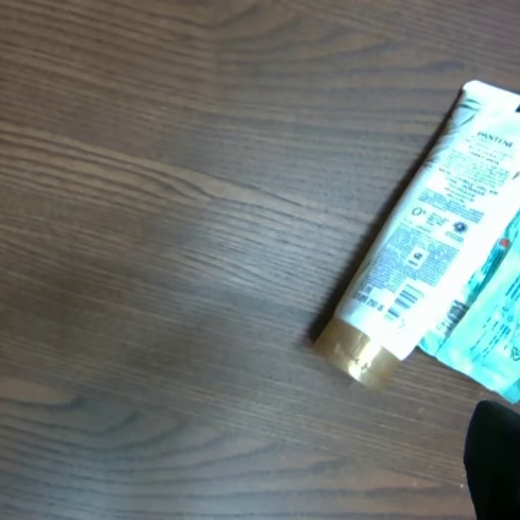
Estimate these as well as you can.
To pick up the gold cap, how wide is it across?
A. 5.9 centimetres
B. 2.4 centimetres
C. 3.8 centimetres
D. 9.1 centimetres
B
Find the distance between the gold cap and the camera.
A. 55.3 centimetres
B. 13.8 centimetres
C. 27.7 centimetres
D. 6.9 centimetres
C
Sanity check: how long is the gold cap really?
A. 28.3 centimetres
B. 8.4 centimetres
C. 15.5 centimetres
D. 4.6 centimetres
D
